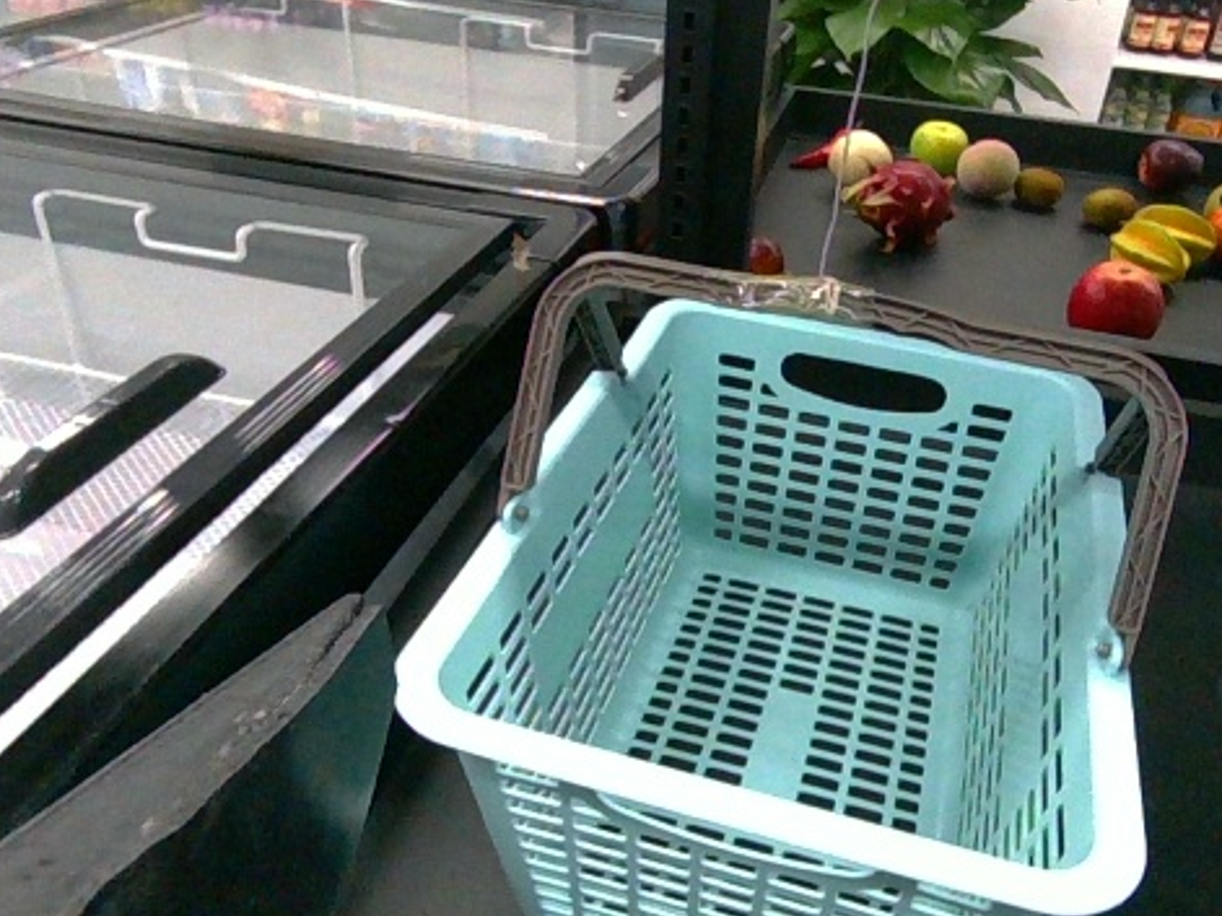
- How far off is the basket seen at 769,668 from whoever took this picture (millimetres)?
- approximately 681 millimetres
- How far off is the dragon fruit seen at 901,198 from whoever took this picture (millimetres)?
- approximately 1253 millimetres
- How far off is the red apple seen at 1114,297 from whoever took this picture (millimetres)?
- approximately 1086 millimetres
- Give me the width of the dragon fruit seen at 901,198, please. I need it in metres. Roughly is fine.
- approximately 0.10 metres
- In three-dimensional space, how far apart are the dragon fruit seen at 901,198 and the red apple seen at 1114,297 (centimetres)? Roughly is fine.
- approximately 29 centimetres
